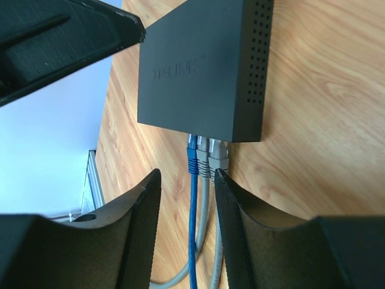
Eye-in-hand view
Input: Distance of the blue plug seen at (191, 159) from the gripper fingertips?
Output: I estimate 4.3 centimetres.
